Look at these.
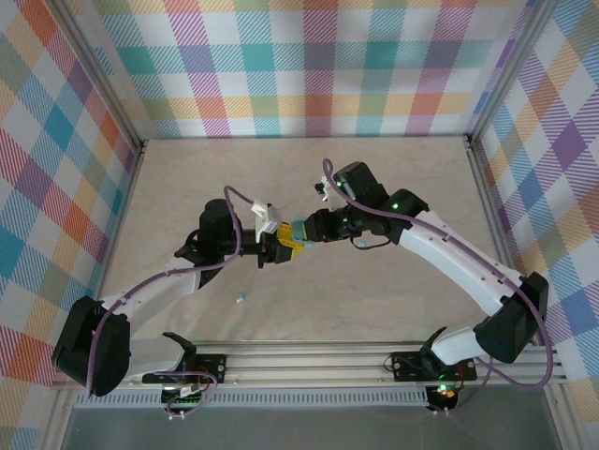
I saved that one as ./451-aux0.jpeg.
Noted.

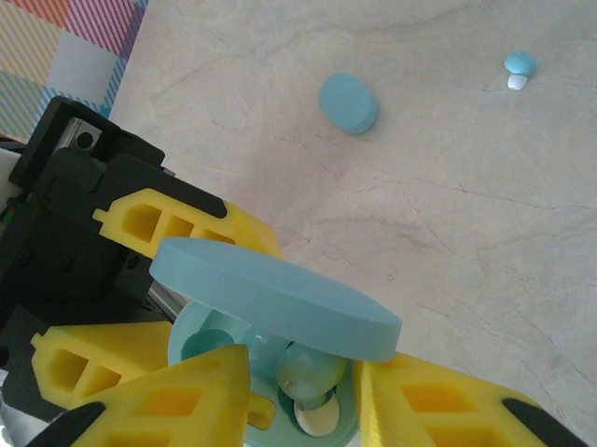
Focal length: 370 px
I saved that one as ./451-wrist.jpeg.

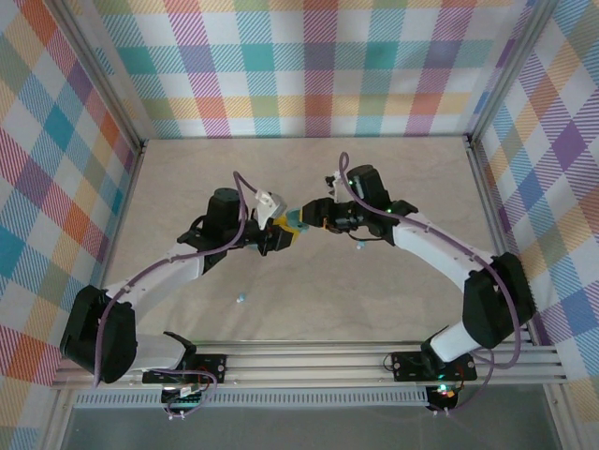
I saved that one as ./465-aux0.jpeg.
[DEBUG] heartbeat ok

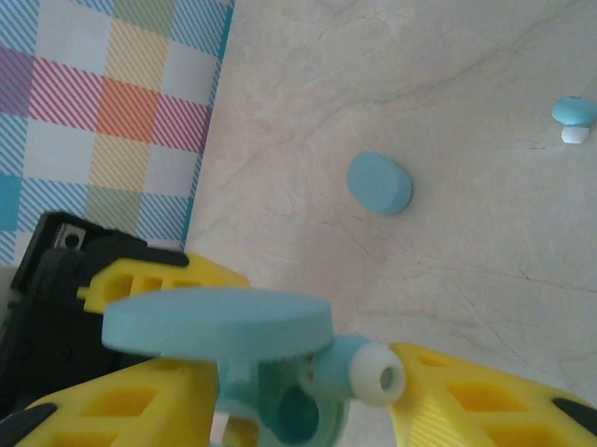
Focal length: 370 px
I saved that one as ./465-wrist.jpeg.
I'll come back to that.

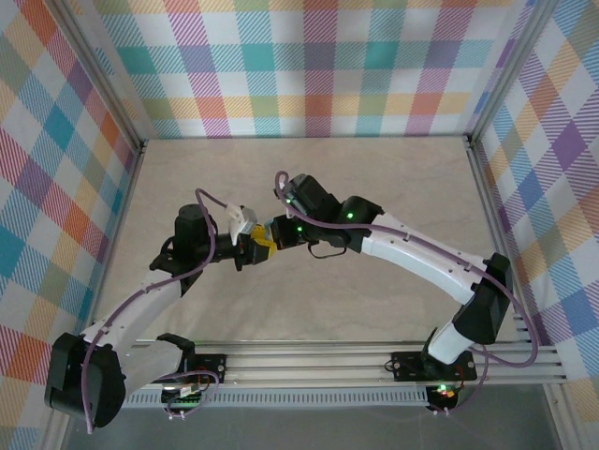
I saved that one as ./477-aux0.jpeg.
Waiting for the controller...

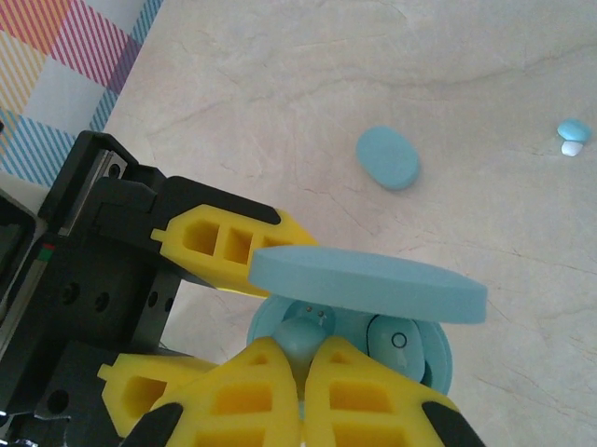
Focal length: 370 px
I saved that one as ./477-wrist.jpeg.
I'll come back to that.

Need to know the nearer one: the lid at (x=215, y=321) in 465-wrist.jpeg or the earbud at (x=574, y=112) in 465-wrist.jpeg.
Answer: the lid
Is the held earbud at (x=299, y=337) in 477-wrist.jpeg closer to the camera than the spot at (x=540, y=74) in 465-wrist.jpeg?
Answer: yep
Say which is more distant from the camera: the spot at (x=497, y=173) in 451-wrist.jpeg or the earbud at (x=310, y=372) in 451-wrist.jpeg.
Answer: the spot at (x=497, y=173) in 451-wrist.jpeg
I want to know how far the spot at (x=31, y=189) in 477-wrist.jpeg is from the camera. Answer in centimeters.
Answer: 10.9 centimeters
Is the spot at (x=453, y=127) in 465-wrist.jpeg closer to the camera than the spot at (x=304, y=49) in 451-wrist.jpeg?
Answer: yep
